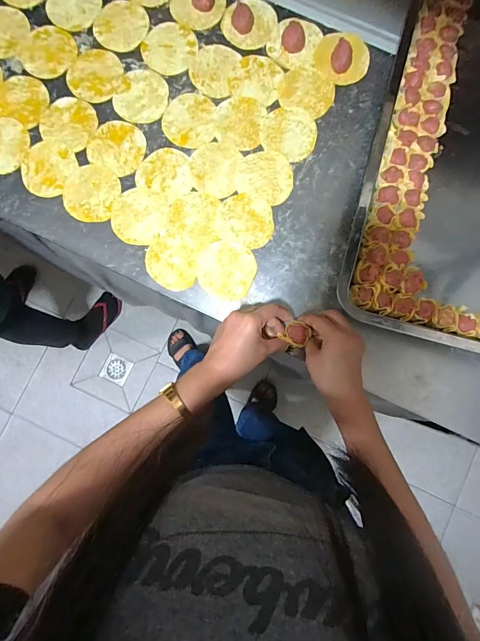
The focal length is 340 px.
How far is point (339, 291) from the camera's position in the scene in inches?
17.37

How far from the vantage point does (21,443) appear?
1.25 metres

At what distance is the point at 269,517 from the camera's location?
8.30 inches

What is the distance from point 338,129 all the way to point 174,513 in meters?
0.54

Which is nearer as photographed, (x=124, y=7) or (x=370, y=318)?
(x=370, y=318)

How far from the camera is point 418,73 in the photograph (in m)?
0.48

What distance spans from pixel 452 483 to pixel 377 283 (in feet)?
3.71

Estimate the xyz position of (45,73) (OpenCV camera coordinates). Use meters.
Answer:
(-0.290, -0.368, 0.514)

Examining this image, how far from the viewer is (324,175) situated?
0.51 metres

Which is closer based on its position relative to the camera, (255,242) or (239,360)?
(239,360)

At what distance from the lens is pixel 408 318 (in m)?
0.46

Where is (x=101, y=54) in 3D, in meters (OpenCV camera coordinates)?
(-0.208, -0.401, 0.521)

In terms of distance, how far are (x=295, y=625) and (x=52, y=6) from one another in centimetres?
78.4

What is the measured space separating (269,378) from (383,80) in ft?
3.19

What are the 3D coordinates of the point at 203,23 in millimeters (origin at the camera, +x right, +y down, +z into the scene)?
(-55, -453, 526)

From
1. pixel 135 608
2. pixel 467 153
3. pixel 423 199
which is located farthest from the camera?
pixel 467 153

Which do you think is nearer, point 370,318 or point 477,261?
point 370,318

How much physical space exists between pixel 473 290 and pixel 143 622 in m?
1.06

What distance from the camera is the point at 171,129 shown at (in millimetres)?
510

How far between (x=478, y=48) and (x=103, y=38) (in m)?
0.75

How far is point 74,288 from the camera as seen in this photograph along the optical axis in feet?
4.05

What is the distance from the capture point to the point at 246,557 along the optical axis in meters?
0.18

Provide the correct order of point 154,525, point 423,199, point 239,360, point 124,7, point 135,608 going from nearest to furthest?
point 135,608 < point 154,525 < point 239,360 < point 423,199 < point 124,7
